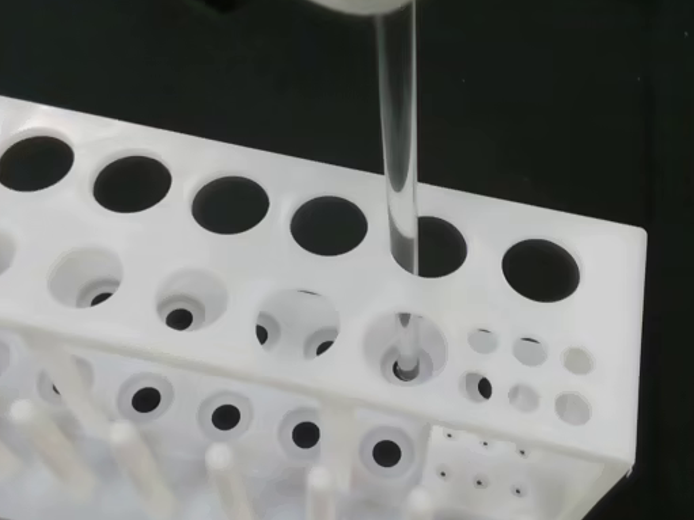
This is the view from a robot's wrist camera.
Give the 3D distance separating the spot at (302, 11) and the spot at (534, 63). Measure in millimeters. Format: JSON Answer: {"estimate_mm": 112}
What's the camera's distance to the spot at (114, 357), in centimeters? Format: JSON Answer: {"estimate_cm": 30}
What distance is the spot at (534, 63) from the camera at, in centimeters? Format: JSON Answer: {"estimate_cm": 38}
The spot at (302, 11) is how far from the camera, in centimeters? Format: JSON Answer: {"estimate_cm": 40}
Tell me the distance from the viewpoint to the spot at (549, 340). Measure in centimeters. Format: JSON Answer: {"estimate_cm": 21}
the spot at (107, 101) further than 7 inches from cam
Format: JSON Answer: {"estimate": true}
